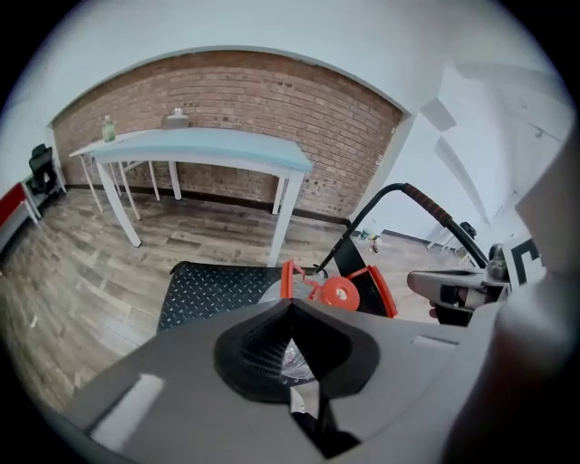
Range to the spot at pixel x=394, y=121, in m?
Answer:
Close to 0.907 meters.
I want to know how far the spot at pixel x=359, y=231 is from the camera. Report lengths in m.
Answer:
About 1.495 meters from the camera.
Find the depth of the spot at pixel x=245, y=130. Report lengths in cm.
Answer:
I'd estimate 97.1 centimeters.
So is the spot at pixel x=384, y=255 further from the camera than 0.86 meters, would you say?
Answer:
Yes
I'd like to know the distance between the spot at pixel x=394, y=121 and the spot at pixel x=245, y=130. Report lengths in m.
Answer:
approx 1.404 meters
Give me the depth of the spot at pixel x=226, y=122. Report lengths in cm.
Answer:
The camera is 90.9 centimeters from the spot at pixel x=226, y=122.
